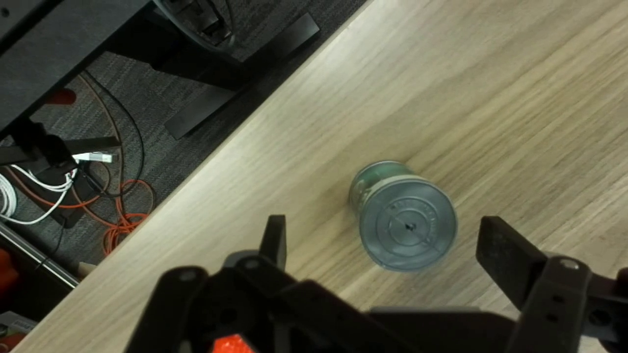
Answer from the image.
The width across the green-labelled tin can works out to 4 cm.
